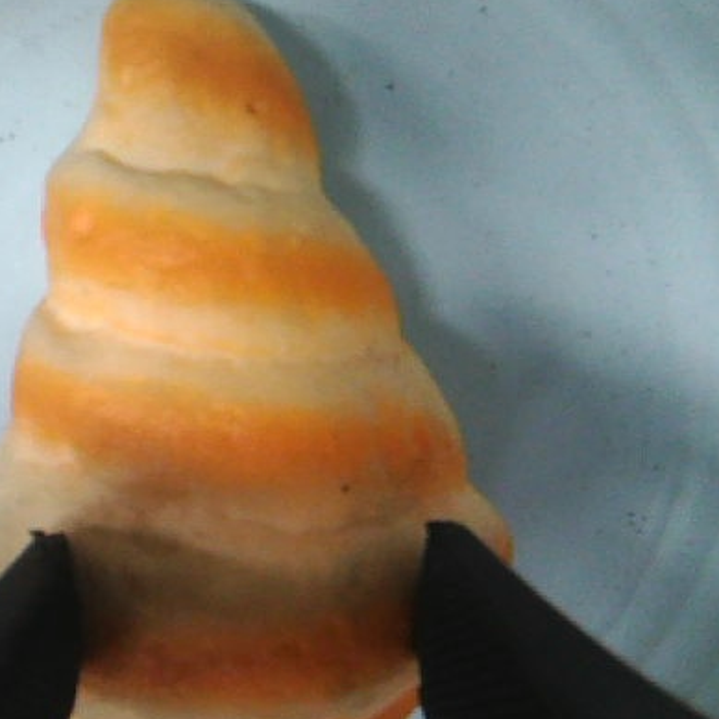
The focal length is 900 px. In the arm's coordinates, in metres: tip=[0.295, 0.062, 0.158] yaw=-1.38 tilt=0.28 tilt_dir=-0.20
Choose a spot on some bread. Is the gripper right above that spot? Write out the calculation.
Bread: pixel (237, 438)
Where the gripper would land: (263, 598)
Gap right in the image: about -0.002 m
Gap up in the image: about 0.020 m
Image right, in the arm's axes = (cos(yaw), sin(yaw)) = (cos(-1.38), sin(-1.38)) = (0.190, -0.982)
Image up, in the arm's axes = (-sin(yaw), cos(yaw)) = (0.982, 0.190)
Move = gap right * image right + gap up * image up = -0.002 * (0.190, -0.982) + 0.020 * (0.982, 0.190) = (0.019, 0.006) m
New position = tip + move = (0.295, 0.062) + (0.019, 0.006) = (0.314, 0.068) m
Length of the move = sqrt(0.019^2 + 0.006^2) = 0.01992 m
Lined up (within 0.02 m)? 0.01992 < 0.02, so yes
